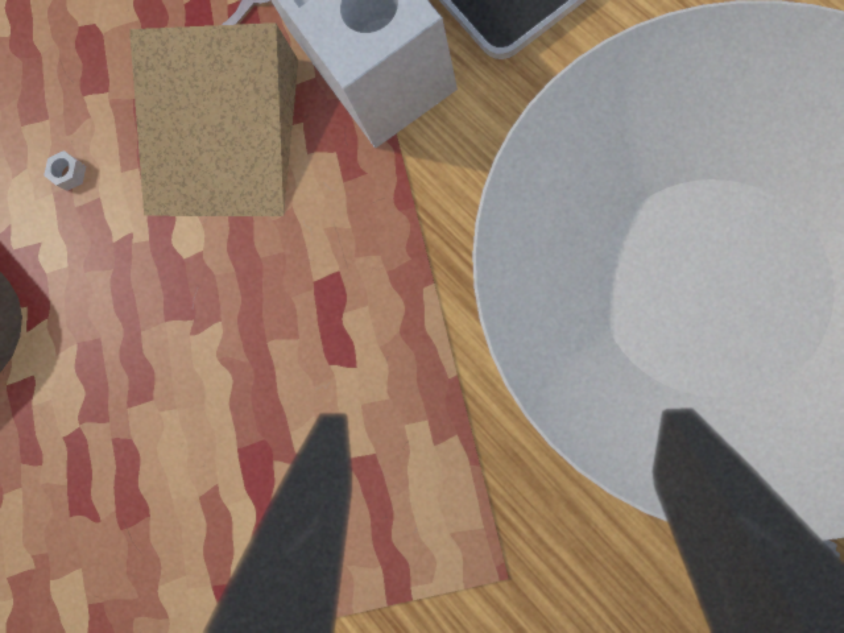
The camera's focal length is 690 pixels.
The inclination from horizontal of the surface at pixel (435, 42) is 90°.
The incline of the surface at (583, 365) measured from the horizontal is 44°.
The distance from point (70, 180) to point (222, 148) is 3.3 inches.
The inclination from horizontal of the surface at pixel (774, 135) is 44°.
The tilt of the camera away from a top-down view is 14°.
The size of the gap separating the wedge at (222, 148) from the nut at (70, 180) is 1.4 inches.
